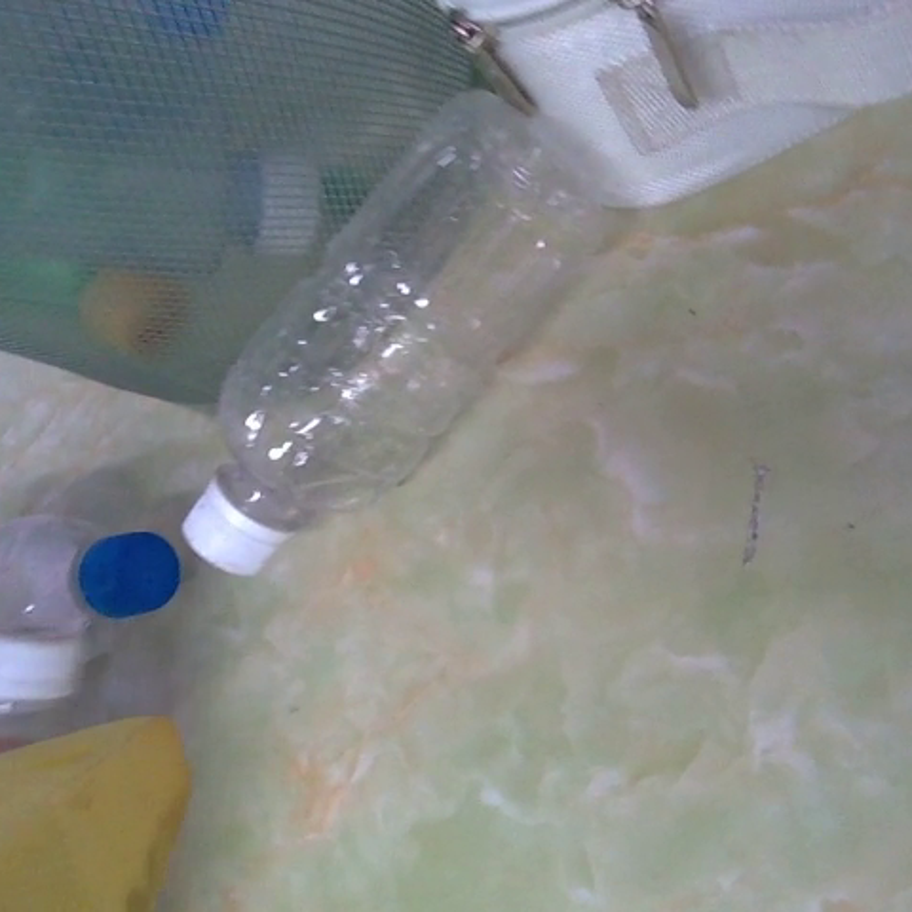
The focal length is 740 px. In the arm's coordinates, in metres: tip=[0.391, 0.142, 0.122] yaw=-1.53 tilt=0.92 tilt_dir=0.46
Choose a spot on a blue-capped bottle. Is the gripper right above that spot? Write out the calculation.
Blue-capped bottle: pixel (31, 591)
Spot straight below the gripper: (761, 744)
Error right in the picture ≈ -0.240 m
Error up in the picture ≈ 0.056 m
Picture right, in the arm's axes = (cos(yaw), sin(yaw)) = (cos(-1.53), sin(-1.53)) = (0.041, -0.999)
Picture up, in the arm's axes = (-sin(yaw), cos(yaw)) = (0.999, 0.041)
Move = error right · picture right + error up · picture up = -0.240 · (0.041, -0.999) + 0.056 · (0.999, 0.041) = (0.046, 0.242) m
New position = tip + move = (0.391, 0.142) + (0.046, 0.242) = (0.437, 0.384) m
Distance to move = √(0.046² + 0.242²) = 0.246 m
Lined up (within 0.02 m)? 0.246 ≥ 0.02, so no
